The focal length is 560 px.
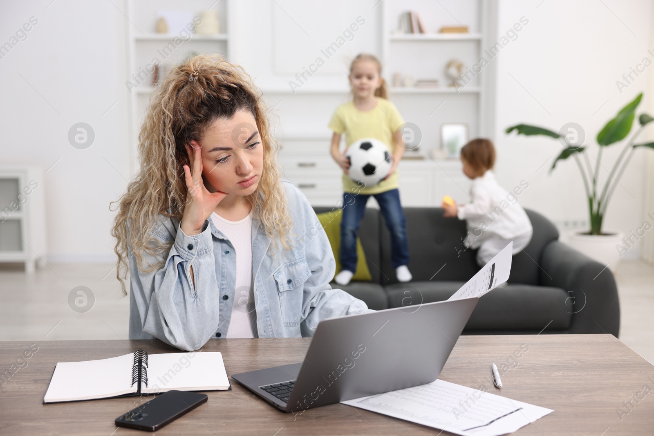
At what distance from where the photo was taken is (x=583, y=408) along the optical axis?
0.81 metres

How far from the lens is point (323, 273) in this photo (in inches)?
51.6

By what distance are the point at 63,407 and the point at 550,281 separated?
7.64 ft

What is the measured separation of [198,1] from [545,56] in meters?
3.04

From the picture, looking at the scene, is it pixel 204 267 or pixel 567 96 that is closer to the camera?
pixel 204 267

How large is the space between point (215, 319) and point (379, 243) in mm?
1901

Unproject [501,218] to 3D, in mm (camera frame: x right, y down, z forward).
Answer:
(855, 4, 2736)

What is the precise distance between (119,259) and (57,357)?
0.30 m

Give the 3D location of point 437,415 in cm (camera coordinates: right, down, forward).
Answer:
(16, 28, 79)

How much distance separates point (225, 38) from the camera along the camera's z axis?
15.8 ft

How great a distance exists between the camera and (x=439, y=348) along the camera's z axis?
86cm

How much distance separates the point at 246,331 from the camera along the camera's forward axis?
4.27ft

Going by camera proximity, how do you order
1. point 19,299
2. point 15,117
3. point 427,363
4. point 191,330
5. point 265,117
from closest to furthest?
point 427,363 < point 191,330 < point 265,117 < point 19,299 < point 15,117

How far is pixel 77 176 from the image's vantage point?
4719 millimetres

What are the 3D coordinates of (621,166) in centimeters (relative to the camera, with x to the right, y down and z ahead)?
(249, -43, 474)

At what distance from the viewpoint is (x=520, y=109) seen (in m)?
4.78

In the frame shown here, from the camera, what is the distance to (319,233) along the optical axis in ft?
4.45

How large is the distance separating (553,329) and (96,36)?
414 cm

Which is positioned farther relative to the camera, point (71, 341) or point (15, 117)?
point (15, 117)

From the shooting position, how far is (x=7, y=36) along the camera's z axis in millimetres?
4551

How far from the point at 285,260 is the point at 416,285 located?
5.05ft

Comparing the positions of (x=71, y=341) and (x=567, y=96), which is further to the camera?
(x=567, y=96)

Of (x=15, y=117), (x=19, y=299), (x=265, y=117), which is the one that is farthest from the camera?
(x=15, y=117)
